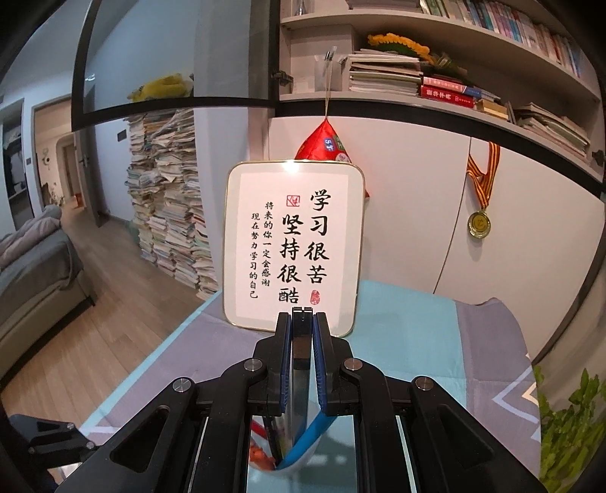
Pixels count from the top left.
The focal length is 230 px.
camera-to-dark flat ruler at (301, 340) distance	12cm
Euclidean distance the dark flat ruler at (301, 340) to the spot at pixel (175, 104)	45cm
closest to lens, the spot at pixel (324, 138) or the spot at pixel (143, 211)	The spot at pixel (324, 138)
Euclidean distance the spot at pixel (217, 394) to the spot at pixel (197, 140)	77cm
